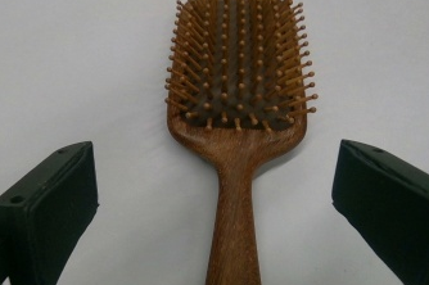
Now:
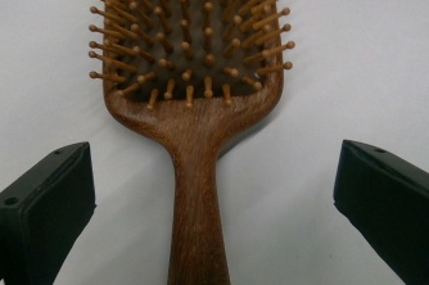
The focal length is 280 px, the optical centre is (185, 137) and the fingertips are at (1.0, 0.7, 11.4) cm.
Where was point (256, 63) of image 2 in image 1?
[287, 108]
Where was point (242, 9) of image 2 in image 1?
[280, 69]
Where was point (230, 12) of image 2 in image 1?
[271, 70]
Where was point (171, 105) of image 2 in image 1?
[220, 131]
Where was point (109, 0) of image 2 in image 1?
[184, 52]
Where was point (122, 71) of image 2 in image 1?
[186, 102]
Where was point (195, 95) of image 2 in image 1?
[241, 125]
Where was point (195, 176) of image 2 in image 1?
[236, 186]
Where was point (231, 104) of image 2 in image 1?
[268, 135]
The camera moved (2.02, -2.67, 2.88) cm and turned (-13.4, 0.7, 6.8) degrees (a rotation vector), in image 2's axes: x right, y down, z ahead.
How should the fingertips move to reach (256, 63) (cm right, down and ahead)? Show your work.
In image 1: (287, 108)
Lens distortion: small
Corrected for the turn = (287, 108) rotated by (13.4, -0.7, -6.8) degrees = (281, 27)
Parallax in y = 27 - 63 = -36 px
Pixels from centre = 27 - 137 = -110 px
Depth = (focal length * move down - pixels from centre * move ahead) / parallax = (280 * (-2.67) - (-110) * 2.88) / (-36) = (-747.6 - (-316.8)) / (-36) = -430.8 / (-36) = 12.0 cm
Right of the camera = (x - centre x) * depth / focal length = (256 - 185) * 12.0 / 280 = 3.0 cm
Down from the camera = (y - centre y) * depth / focal length = (63 - 137) * 12.0 / 280 = -3.2 cm
From the fingertips = (right, down, depth) - fingertips = (3.0, -3.2, 12.0) - (1.0, 0.7, 11.4) = (2.0, -3.9, 0.6) cm
Between the fingers? no
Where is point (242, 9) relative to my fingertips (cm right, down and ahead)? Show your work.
In image 1: (280, 69)
Lens distortion: small
Corrected for the turn = (280, 69) rotated by (13.4, -0.7, -6.8) degrees = (271, -17)
Parallax in x = 271 - 242 = 29 px
Pixels from centre = 271 - 185 = 86 px
Depth = (focal length * move right - pixels from centre * move ahead) / parallax = (280 * 2.02 - 86 * 2.88) / 29 = (565.6 - 247.68) / 29 = 317.92 / 29 = 11.0 cm
Right of the camera = (x - centre x) * depth / focal length = (242 - 185) * 11.0 / 280 = 2.2 cm
Down from the camera = (y - centre y) * depth / focal length = (9 - 137) * 11.0 / 280 = -5.0 cm
From the fingertips = (right, down, depth) - fingertips = (2.2, -5.0, 11.0) - (1.0, 0.7, 11.4) = (1.2, -5.7, -0.4) cm
Between the fingers? no
